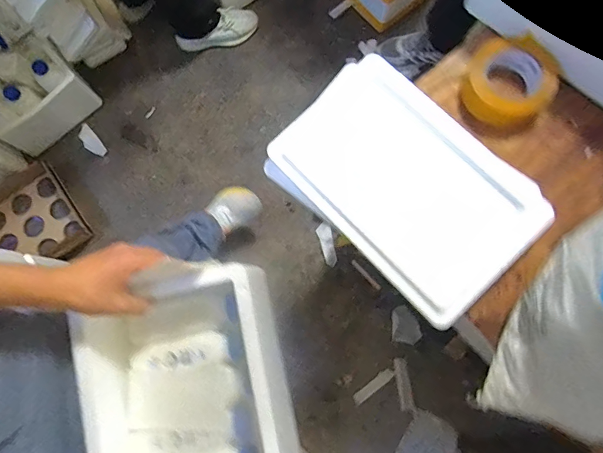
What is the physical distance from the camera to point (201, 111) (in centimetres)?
126.7

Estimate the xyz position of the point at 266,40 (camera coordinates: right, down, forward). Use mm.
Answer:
(-115, -600, 1292)

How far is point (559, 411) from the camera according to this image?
0.47m

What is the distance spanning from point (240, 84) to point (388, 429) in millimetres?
1096

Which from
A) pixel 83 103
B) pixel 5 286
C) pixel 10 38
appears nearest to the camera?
pixel 5 286

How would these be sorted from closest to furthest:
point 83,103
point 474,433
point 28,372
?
1. point 28,372
2. point 474,433
3. point 83,103

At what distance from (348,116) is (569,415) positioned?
47.1 centimetres

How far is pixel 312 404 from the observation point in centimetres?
109.0

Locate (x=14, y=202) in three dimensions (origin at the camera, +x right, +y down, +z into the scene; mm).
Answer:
(-878, -73, 1223)

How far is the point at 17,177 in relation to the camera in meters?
1.19

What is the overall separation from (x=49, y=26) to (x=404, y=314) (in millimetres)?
1266

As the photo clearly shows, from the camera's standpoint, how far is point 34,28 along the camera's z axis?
1096mm

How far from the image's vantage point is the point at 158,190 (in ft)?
4.01

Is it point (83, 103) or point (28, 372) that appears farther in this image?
point (83, 103)

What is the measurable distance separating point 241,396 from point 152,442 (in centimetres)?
12.9

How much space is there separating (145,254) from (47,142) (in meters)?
0.97

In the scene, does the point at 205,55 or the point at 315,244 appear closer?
the point at 315,244

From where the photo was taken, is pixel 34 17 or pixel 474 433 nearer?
pixel 474 433

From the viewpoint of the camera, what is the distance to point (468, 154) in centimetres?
56.1

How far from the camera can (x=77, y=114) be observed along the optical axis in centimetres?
123.1

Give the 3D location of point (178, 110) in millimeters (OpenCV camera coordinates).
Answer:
(-393, -370, 1278)

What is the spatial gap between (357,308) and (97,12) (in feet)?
3.68

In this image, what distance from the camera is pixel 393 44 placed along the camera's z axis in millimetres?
1216
